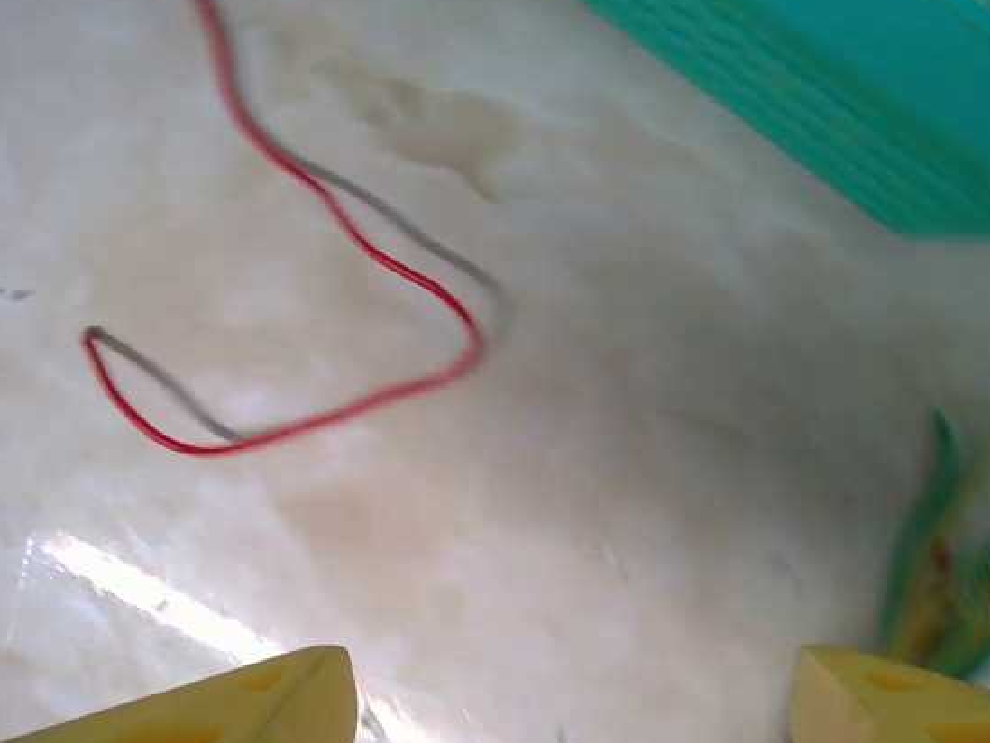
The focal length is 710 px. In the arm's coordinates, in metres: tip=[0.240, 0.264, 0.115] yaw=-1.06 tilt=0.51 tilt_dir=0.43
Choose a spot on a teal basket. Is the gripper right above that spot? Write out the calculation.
Teal basket: at (963, 103)
Spot straight below the gripper: (554, 560)
Error right in the image: about 0.058 m
Error up in the image: about 0.081 m
Image right, in the arm's axes = (cos(yaw), sin(yaw)) = (cos(-1.06), sin(-1.06)) = (0.489, -0.872)
Image up, in the arm's axes = (-sin(yaw), cos(yaw)) = (0.872, 0.489)
Move = error right * image right + error up * image up = 0.058 * (0.489, -0.872) + 0.081 * (0.872, 0.489) = (0.099, -0.011) m
Target = tip + move = (0.240, 0.264) + (0.099, -0.011) = (0.339, 0.253) m
Distance to move = sqrt(0.099^2 + (-0.011)^2) = 0.100 m
Lined up (within 0.02 m)? 0.100 >= 0.02, so no
